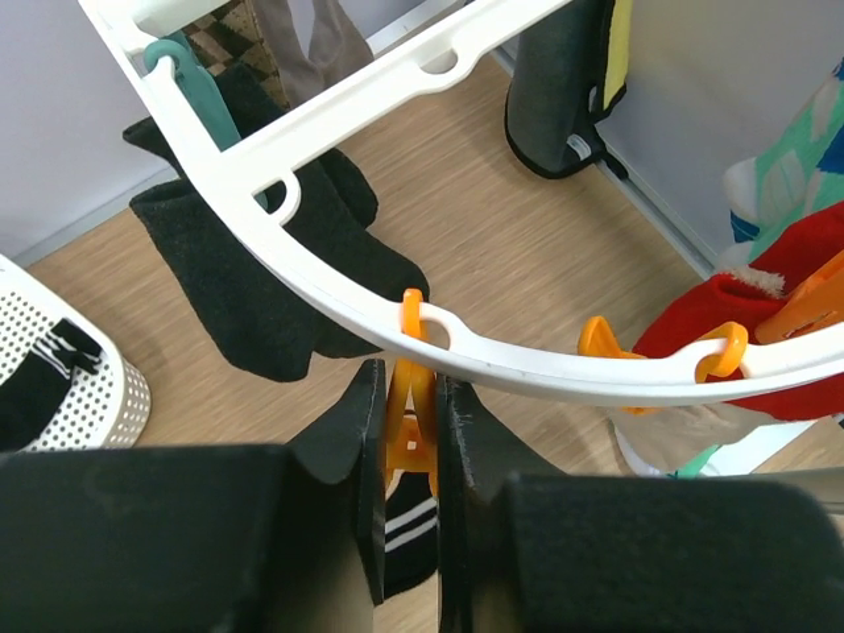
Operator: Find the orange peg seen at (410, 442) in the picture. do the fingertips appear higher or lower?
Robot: In the picture, the fingertips appear higher than the orange peg seen at (410, 442).
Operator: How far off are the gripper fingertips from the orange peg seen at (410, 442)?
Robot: The fingertips are 0.022 m from the orange peg seen at (410, 442).
